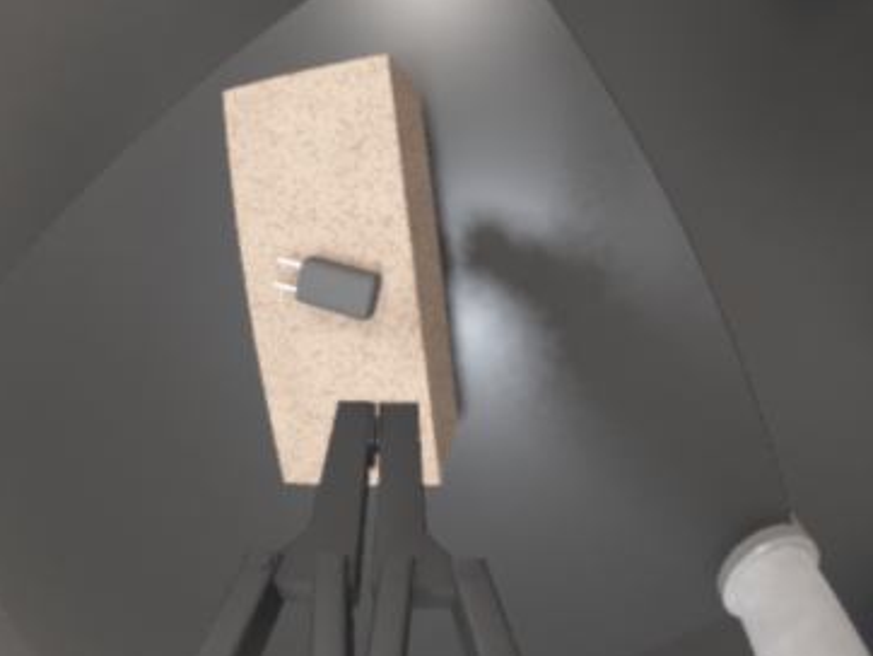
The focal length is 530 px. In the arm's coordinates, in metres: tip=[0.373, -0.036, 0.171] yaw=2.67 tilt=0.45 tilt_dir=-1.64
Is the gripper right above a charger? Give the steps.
Charger: at (336, 285)
Going straight down, the gripper lands at: (459, 290)
Error right in the image ~ -0.048 m
Error up in the image ~ 0.018 m
Image right, in the arm's axes = (cos(yaw), sin(yaw)) = (cos(2.67), sin(2.67)) = (-0.891, 0.454)
Image up, in the arm's axes = (-sin(yaw), cos(yaw)) = (-0.454, -0.891)
Move = error right * image right + error up * image up = -0.048 * (-0.891, 0.454) + 0.018 * (-0.454, -0.891) = (0.035, -0.038) m
New position = tip + move = (0.373, -0.036) + (0.035, -0.038) = (0.408, -0.074) m
Length of the move = sqrt(0.035**2 + (-0.038)**2) = 0.052 m
Lined up (within 0.02 m)? 0.052 >= 0.02, so no
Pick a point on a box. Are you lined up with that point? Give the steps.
Box: at (350, 213)
Going straight down, the gripper lands at: (459, 290)
Error right in the image ~ -0.046 m
Error up in the image ~ 0.052 m
Image right, in the arm's axes = (cos(yaw), sin(yaw)) = (cos(2.67), sin(2.67)) = (-0.891, 0.454)
Image up, in the arm's axes = (-sin(yaw), cos(yaw)) = (-0.454, -0.891)
Move = error right * image right + error up * image up = -0.046 * (-0.891, 0.454) + 0.052 * (-0.454, -0.891) = (0.017, -0.067) m
New position = tip + move = (0.373, -0.036) + (0.017, -0.067) = (0.390, -0.103) m
Length of the move = sqrt(0.017**2 + (-0.067)**2) = 0.069 m
Lined up (within 0.02 m)? 0.069 >= 0.02, so no
